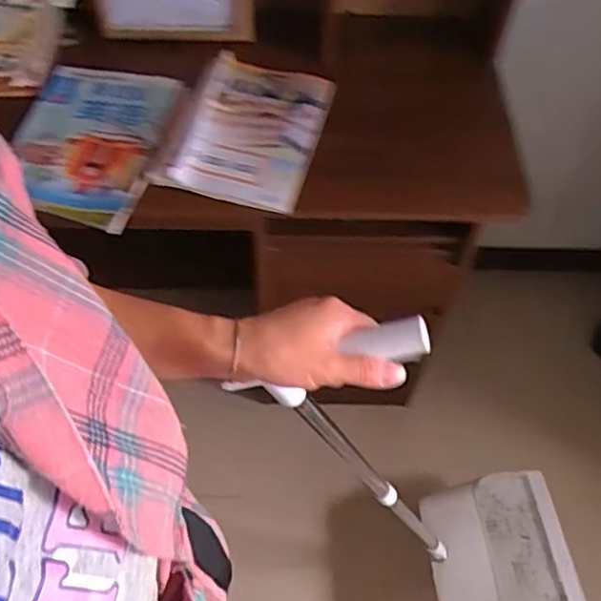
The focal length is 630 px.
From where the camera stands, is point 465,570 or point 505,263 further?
point 505,263

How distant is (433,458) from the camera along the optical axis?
1.43 metres

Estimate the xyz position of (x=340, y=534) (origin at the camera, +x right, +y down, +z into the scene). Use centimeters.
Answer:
(7.9, 46.5, 124.8)

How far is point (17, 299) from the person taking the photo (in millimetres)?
241

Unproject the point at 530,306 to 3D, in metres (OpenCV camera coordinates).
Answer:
(0.604, 0.016, 1.649)

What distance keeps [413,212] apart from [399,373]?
0.44 metres

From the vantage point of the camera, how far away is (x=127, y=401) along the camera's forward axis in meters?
0.28

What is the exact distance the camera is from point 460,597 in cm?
107.6

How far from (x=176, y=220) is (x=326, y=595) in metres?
0.79

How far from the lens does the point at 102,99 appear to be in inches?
34.90

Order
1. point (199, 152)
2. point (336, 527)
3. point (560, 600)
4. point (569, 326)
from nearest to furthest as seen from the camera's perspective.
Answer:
point (199, 152) < point (560, 600) < point (336, 527) < point (569, 326)

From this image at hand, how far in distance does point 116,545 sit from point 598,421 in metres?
1.49

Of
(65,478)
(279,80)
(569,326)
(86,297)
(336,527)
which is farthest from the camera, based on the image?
(569,326)

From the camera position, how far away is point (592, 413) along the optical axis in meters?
1.52

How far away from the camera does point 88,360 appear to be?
26.7 cm

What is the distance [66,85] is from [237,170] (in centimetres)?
29.1

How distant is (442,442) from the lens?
1.45m

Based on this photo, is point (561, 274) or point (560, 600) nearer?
point (560, 600)

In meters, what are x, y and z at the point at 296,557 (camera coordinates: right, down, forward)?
(-0.008, 0.507, 1.238)

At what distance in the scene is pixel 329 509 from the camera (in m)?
1.27

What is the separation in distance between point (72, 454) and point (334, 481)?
1110 mm

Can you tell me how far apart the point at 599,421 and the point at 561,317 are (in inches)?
10.66
